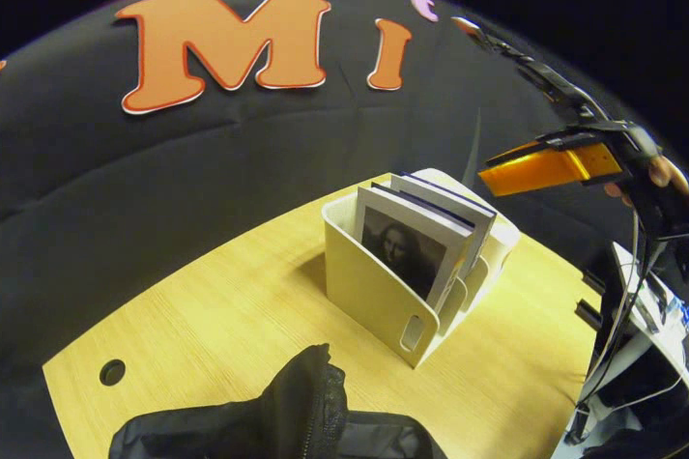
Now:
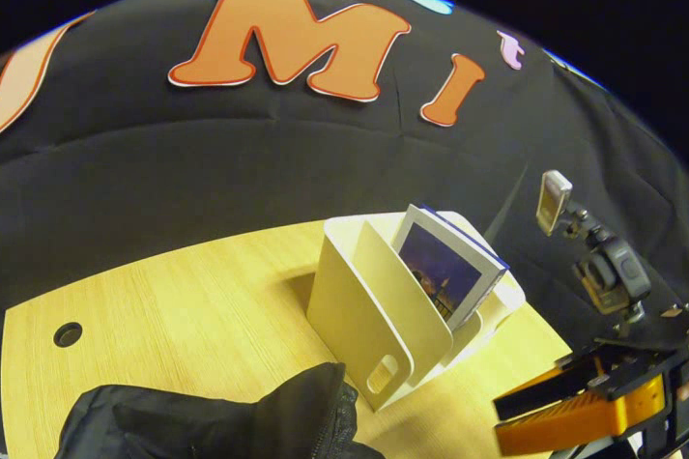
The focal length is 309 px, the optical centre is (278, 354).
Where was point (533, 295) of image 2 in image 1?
[528, 226]
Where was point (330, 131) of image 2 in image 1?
[291, 122]
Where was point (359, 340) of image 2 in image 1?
[382, 306]
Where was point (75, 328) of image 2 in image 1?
[117, 364]
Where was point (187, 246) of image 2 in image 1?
[194, 259]
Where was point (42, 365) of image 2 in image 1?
[97, 407]
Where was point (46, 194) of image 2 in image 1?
[47, 246]
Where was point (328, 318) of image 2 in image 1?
[347, 292]
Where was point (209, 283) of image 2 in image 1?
[227, 288]
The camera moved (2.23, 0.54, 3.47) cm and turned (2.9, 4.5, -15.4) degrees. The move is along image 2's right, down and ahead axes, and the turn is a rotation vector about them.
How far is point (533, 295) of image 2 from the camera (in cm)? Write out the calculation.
Same point in image 1: (528, 226)
Lens distortion: too large to triangulate
Depth: about 94.7 cm
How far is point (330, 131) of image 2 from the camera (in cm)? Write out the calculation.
Same point in image 1: (291, 122)
Lens distortion: too large to triangulate
Depth: about 41.9 cm
